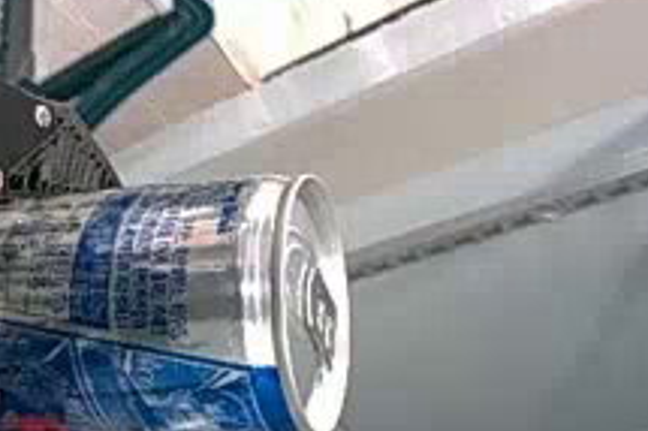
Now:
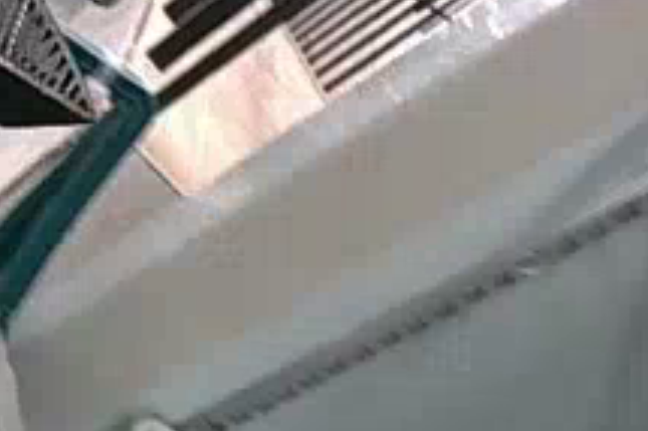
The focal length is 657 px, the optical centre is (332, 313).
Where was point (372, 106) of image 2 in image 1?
[430, 46]
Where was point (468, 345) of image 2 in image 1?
[479, 269]
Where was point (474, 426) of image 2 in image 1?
[471, 336]
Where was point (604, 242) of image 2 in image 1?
[623, 200]
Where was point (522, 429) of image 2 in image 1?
[514, 344]
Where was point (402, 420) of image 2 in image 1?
[407, 324]
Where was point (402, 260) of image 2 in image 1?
[433, 190]
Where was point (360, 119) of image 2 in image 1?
[416, 56]
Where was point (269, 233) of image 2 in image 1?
[314, 150]
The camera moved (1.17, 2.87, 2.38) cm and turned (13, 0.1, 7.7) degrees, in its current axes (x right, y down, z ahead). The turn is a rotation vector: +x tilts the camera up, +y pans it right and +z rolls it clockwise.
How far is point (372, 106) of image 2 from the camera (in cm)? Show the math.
Match in image 1: (430, 46)
Lens distortion: small
With the camera's turn undone = (430, 46) rotated by (-13, -0.1, -7.7) degrees = (398, 198)
Disparity in y = 198 - 106 = 92 px
Pixels from centre = 198 - 313 = -115 px
Depth = (focal length * move down - pixels from centre * move ahead) / disparity = (657 * 2.87 - (-115) * 2.38) / 92 = (1885.59 - (-273.7)) / 92 = 2159.29 / 92 = 23.5 cm
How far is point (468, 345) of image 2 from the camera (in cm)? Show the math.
Match in image 1: (479, 269)
Lens distortion: small
With the camera's turn undone = (479, 269) rotated by (-13, -0.1, -7.7) degrees = (482, 399)
Disparity in y = 399 - 345 = 54 px
Pixels from centre = 399 - 313 = 86 px
Depth = (focal length * move down - pixels from centre * move ahead) / disparity = (657 * 2.87 - 86 * 2.38) / 54 = (1885.59 - 204.68) / 54 = 1680.91 / 54 = 31.1 cm
